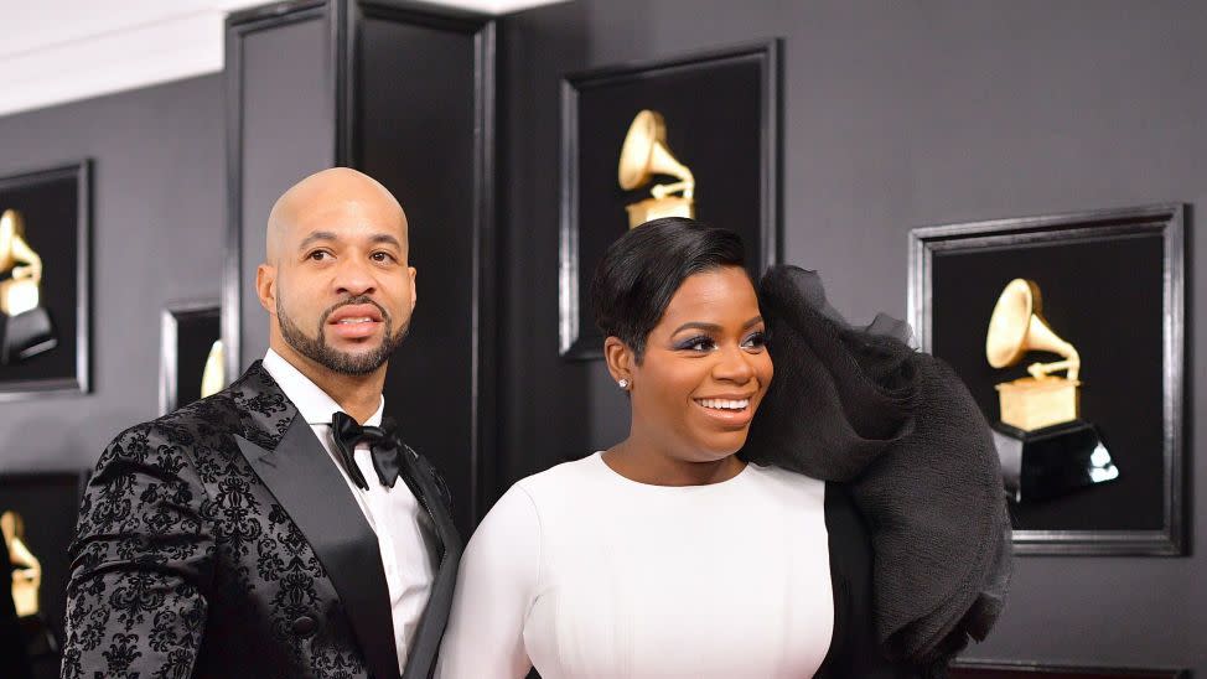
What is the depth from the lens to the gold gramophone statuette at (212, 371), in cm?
584.8
